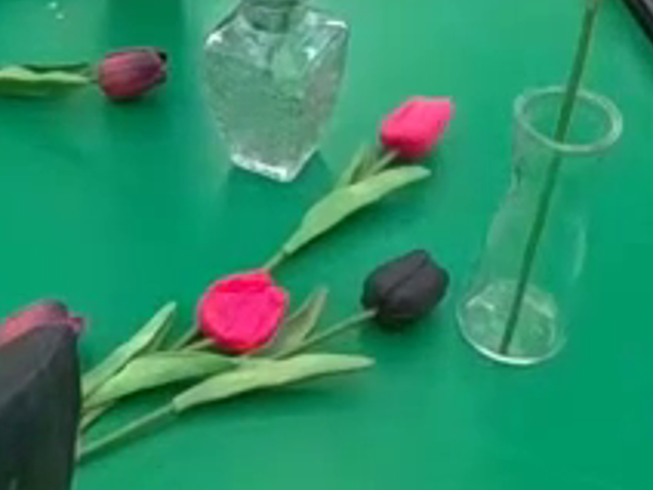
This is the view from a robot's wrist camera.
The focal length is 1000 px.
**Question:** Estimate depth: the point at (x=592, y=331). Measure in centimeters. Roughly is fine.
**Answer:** 54

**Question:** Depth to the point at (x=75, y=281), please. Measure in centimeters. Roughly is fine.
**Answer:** 55

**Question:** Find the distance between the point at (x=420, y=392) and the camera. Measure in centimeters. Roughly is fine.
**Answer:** 50

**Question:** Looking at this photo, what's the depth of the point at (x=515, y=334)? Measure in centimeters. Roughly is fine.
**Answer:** 51

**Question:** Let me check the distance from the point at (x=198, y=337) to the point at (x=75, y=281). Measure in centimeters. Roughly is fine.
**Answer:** 8

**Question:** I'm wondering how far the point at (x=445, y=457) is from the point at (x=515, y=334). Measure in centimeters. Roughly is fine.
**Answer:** 7

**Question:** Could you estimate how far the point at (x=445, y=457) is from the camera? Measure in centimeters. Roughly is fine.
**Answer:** 48

